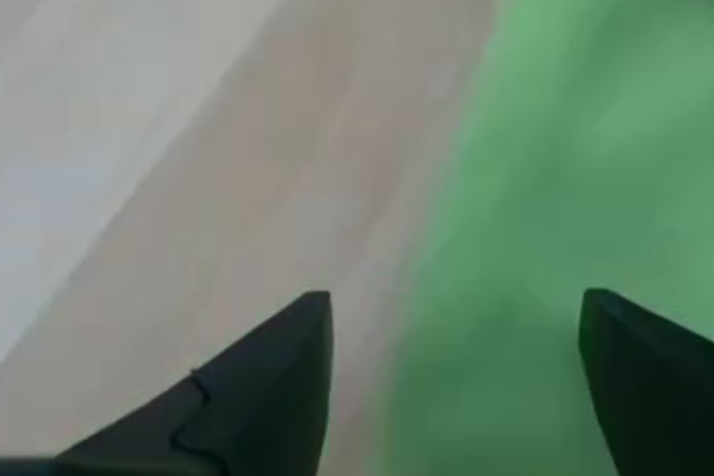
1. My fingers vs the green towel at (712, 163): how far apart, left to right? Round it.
About 6 centimeters right, I think.
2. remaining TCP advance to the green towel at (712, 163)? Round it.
Still 5 centimeters.
